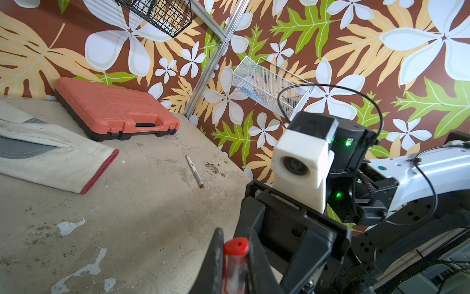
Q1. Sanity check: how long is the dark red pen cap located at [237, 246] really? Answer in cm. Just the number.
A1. 1.2

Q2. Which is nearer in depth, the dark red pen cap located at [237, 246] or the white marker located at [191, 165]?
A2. dark red pen cap

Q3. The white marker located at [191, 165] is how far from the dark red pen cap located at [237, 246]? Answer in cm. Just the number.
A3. 45.6

